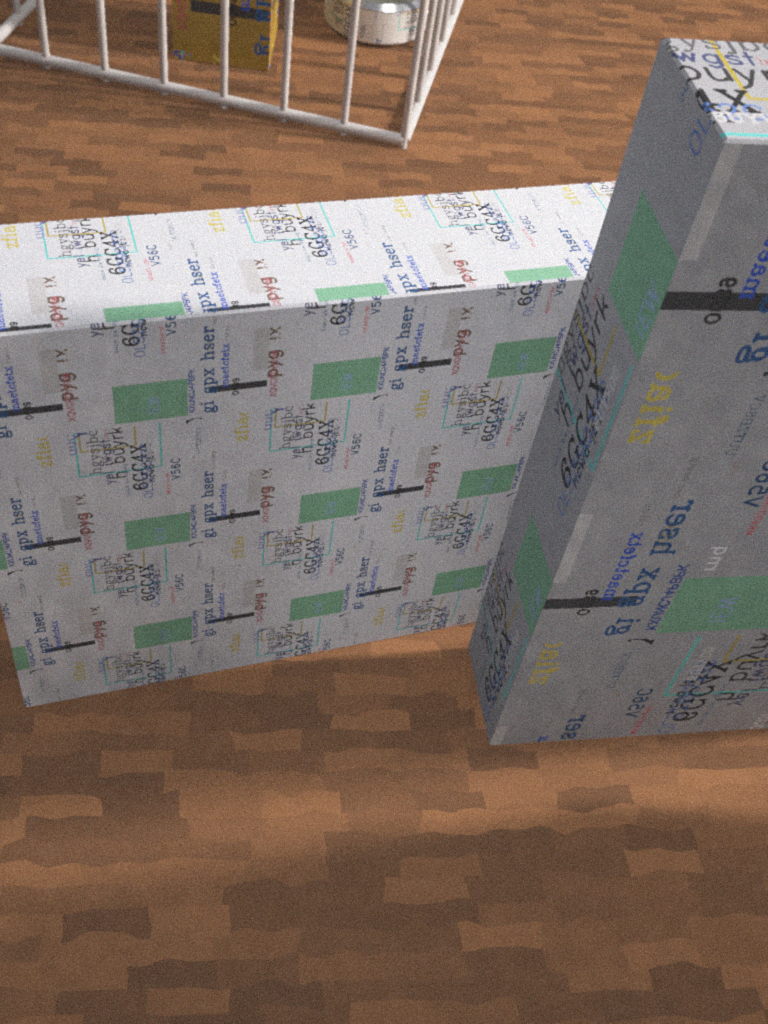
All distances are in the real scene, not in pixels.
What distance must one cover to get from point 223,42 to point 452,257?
1.581 feet

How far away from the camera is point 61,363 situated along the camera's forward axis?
1.092ft

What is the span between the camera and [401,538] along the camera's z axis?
454mm

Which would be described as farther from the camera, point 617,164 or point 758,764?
point 617,164

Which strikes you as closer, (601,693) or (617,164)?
(601,693)

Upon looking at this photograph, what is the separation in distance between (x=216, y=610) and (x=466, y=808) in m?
0.134

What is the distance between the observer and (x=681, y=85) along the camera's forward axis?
283 millimetres

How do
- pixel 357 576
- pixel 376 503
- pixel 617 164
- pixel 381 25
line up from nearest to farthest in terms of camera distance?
pixel 376 503 → pixel 357 576 → pixel 617 164 → pixel 381 25

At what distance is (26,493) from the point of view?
0.370 metres

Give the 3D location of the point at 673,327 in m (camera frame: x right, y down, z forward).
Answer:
(0.081, -0.051, 0.305)

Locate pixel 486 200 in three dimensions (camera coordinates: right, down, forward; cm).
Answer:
(3.7, -11.2, 39.5)

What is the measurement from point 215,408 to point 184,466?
1.12 inches

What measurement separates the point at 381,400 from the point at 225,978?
22.0 cm

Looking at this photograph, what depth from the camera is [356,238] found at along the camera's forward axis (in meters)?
0.370

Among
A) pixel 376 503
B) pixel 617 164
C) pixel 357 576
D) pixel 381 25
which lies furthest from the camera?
pixel 381 25

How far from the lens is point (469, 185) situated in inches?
30.47

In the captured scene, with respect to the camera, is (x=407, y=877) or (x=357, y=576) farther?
(x=357, y=576)

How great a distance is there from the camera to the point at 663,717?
1.582 feet

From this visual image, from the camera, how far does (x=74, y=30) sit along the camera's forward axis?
0.850m

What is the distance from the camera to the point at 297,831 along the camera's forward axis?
0.444 metres

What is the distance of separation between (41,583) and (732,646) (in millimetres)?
272

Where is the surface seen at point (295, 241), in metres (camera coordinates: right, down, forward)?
(-0.030, -0.090, 0.365)

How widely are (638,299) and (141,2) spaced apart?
733 millimetres
